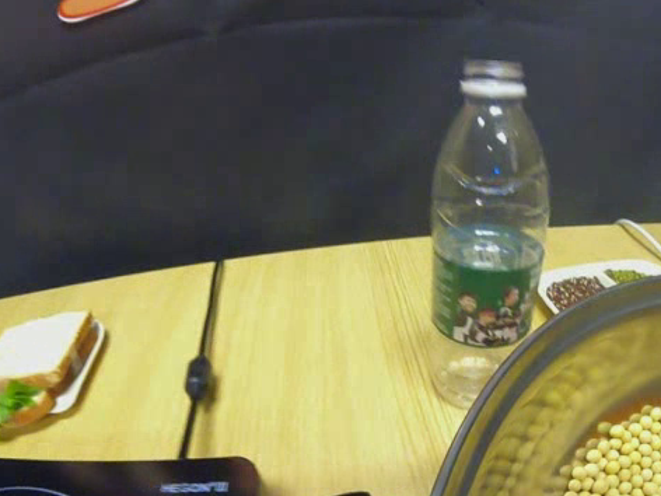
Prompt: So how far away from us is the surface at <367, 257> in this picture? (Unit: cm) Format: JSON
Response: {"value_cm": 49.8}

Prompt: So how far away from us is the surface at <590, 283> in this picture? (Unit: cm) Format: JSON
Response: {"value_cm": 37.1}

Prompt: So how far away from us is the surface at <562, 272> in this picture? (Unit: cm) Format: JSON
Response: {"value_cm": 38.9}

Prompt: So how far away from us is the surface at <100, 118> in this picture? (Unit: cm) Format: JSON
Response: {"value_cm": 45.2}

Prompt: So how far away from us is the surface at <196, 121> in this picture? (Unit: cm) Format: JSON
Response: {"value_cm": 46.2}

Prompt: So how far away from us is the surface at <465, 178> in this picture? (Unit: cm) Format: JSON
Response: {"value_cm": 21.6}

